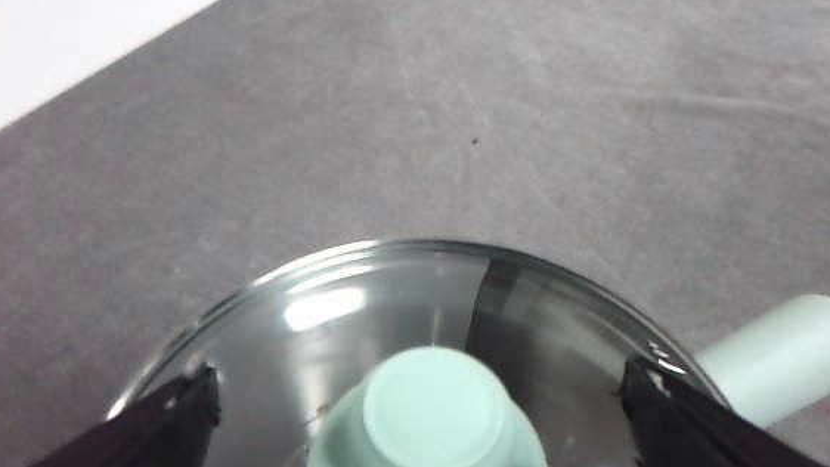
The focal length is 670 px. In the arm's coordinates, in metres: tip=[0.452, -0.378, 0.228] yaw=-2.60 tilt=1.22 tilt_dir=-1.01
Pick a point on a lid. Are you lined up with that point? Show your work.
Lid: pixel (294, 339)
Spot straight below the gripper: (428, 391)
Offset right in the picture ≈ -0.039 m
Offset up in the picture ≈ 0.047 m
Picture right, in the arm's axes = (cos(yaw), sin(yaw)) = (cos(-2.60), sin(-2.60)) = (-0.857, -0.516)
Picture up, in the arm's axes = (-sin(yaw), cos(yaw)) = (0.516, -0.857)
Move = offset right * picture right + offset up * picture up = -0.039 * (-0.857, -0.516) + 0.047 * (0.516, -0.857) = (0.058, -0.020) m
New position = tip + move = (0.452, -0.378) + (0.058, -0.020) = (0.510, -0.398) m
Length of the move = sqrt(0.058^2 + (-0.020)^2) = 0.061 m
Lined up (within 0.02 m)? 0.061 >= 0.02, so no
